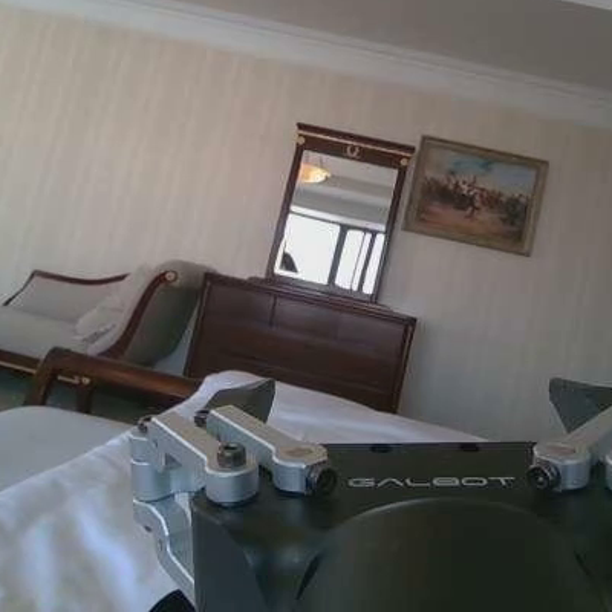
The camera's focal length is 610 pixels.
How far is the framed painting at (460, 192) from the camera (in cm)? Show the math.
Real span ≈ 80.6 cm
Edge pixels: (411, 182), (538, 208)
Span in pixels = √((538 - 411)² + (208 - 182)²) = 130 px
Distance = focal length · real span / span in pixels = 610 · 80.6 / 130 = 378.2 cm
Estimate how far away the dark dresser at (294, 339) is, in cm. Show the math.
Real span ≈ 113.8 cm
Edge pixels: (196, 322), (406, 360)
Span in pixels = √((406 - 196)² + (360 - 322)²) = 213 px
Distance = focal length · real span / span in pixels = 610 · 113.8 / 213 = 325.9 cm
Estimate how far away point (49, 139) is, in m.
3.809
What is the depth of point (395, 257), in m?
3.731
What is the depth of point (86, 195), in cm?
378.1
